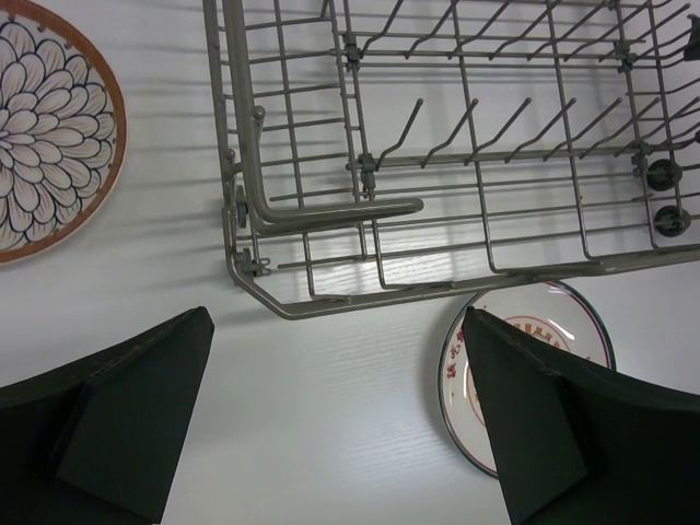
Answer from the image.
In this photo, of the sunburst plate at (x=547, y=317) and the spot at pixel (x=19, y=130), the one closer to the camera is the spot at pixel (x=19, y=130).
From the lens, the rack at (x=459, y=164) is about 42.5 cm away.
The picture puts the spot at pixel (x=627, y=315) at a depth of 48.1 cm.
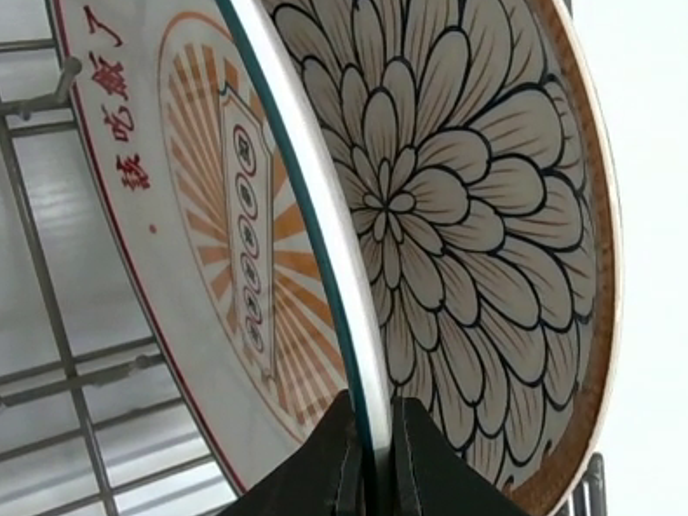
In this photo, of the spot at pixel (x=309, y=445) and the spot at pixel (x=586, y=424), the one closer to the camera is the spot at pixel (x=309, y=445).
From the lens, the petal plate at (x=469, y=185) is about 18.6 cm away.
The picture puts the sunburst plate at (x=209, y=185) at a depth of 20.3 cm.
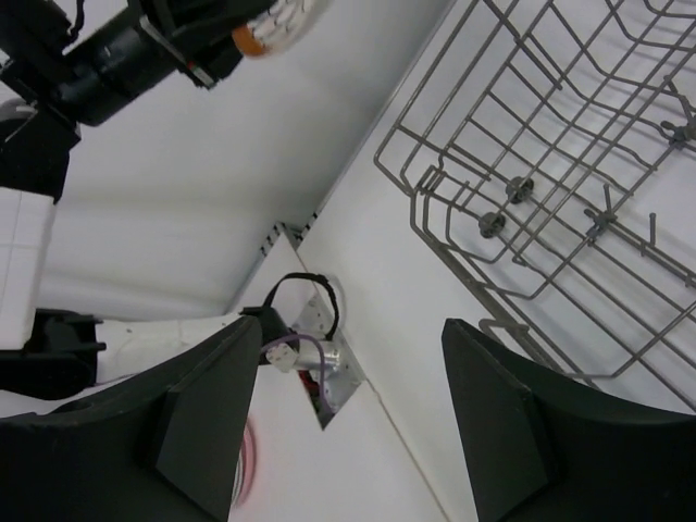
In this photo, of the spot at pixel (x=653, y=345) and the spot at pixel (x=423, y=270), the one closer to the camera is the spot at pixel (x=653, y=345).
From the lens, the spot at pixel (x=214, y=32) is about 32.5 cm away.
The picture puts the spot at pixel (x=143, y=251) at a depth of 85.9 cm.
